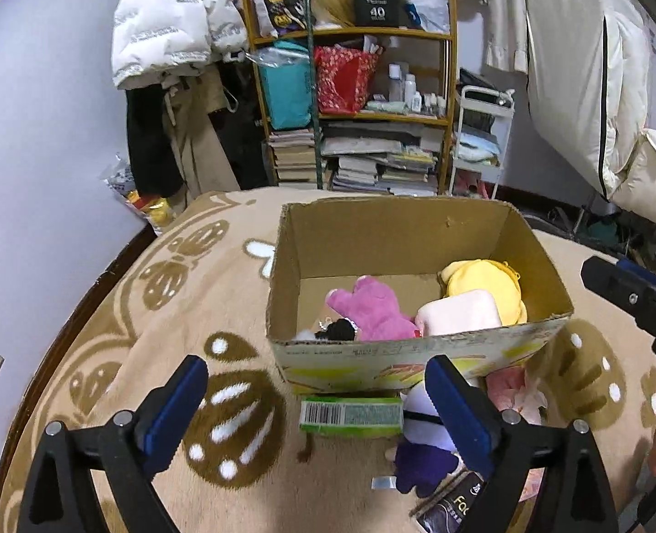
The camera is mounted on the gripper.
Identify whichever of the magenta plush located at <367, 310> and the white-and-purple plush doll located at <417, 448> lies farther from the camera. The magenta plush.
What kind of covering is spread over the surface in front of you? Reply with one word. Cloth
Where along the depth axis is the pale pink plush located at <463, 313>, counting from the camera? Approximately 216 mm.
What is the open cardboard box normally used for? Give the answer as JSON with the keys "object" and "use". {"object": "open cardboard box", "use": "holding and storing items"}
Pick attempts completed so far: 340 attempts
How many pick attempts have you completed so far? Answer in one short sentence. I have completed 340 pick attempts so far.
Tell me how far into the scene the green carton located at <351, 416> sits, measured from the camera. Approximately 182 mm.
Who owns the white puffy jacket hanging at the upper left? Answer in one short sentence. I can't tell from the photo who owns the jacket.
